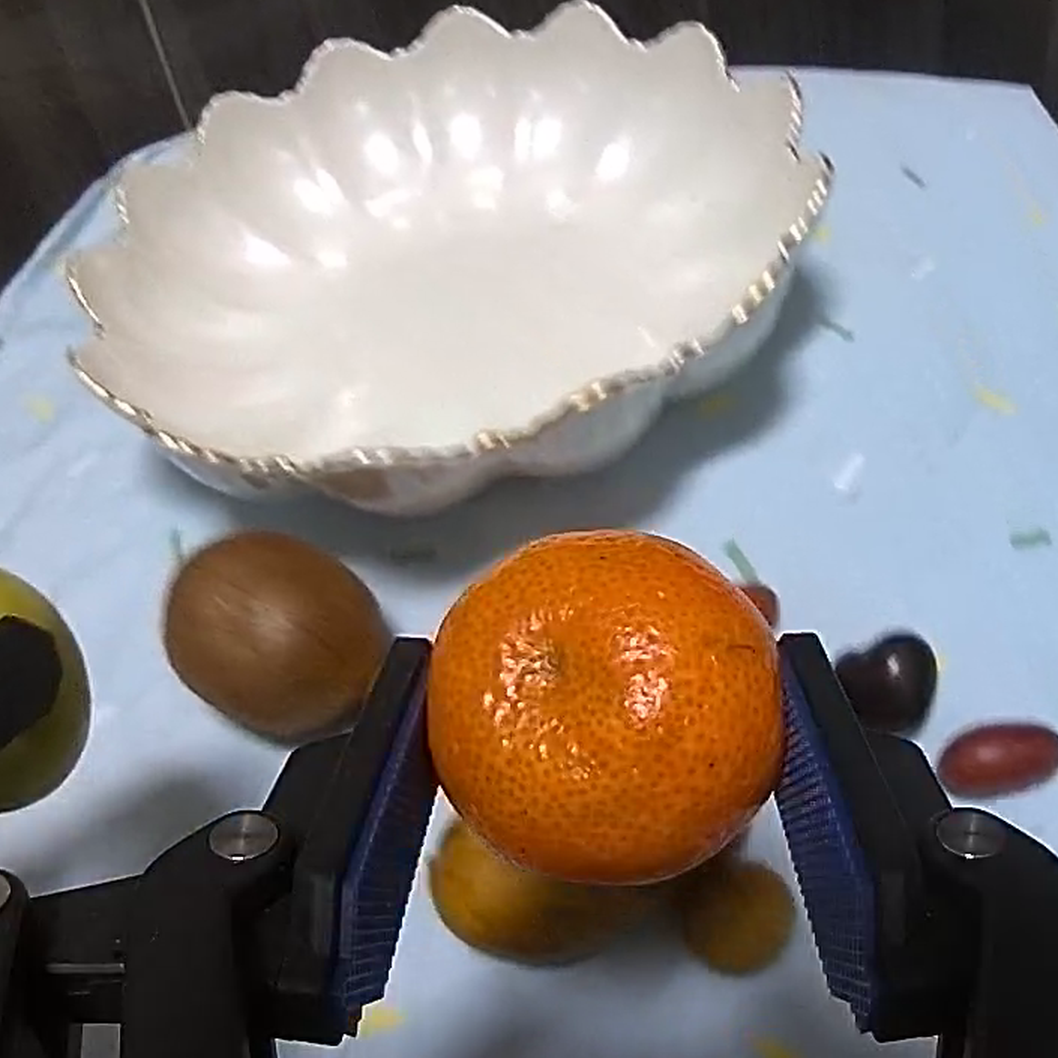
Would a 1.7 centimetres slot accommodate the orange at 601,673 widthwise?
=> no
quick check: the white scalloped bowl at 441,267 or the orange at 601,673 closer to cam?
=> the orange
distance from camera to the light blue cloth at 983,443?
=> ~0.288 metres
